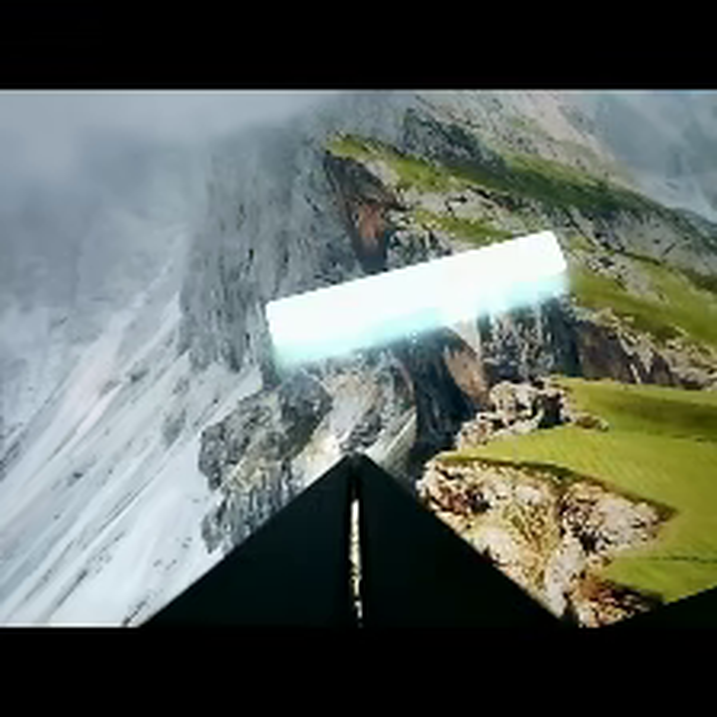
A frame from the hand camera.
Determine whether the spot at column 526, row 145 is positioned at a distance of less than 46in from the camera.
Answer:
Yep
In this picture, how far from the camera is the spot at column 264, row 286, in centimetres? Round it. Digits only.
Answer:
62
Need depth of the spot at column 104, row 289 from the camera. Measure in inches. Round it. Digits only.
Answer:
24
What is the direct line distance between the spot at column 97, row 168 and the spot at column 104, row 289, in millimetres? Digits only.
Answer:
106
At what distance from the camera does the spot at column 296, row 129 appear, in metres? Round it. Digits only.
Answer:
0.65
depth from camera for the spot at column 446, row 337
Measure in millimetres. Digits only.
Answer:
604
